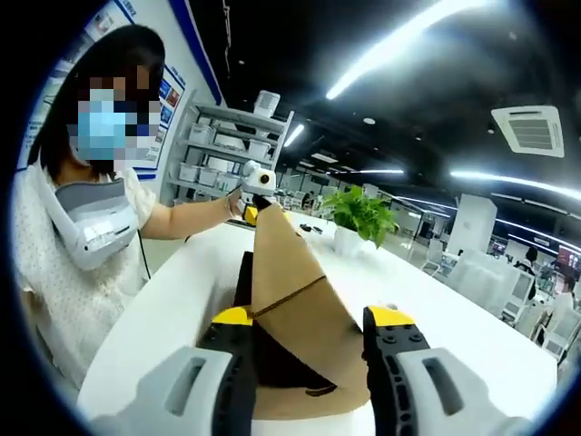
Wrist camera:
Prompt: Quick one: the spot at pixel [172, 334] or the spot at pixel [336, 255], which is farther out from the camera?
Response: the spot at pixel [336, 255]

Prompt: Quick one: the spot at pixel [377, 212] or the spot at pixel [173, 182], which is farther out from the camera?
Response: the spot at pixel [173, 182]

Prompt: Quick one: the spot at pixel [455, 218] or the spot at pixel [220, 188], which is farther out from the camera?
Response: the spot at pixel [455, 218]

Prompt: Work out how far the spot at pixel [432, 249] is from the camera's viewpoint.
Response: 2.76 m

Prompt: If you stretched a string from the spot at pixel [432, 249] straight to the spot at pixel [336, 255], how long would it be?
Response: 2.81 m

Prompt: Determine the distance from the spot at pixel [220, 188] to the spot at pixel [173, 182].
Response: 0.74 m

